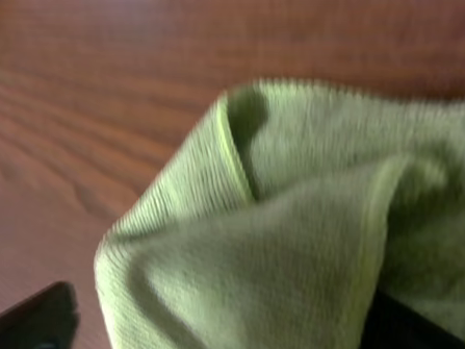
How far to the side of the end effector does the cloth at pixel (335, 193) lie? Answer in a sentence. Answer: The left/right displacement of the cloth at pixel (335, 193) relative to the tool tip is 3.5 cm to the right.
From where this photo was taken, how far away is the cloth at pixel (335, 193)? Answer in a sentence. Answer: Looking through the camera, the cloth at pixel (335, 193) is about 9.4 cm away.
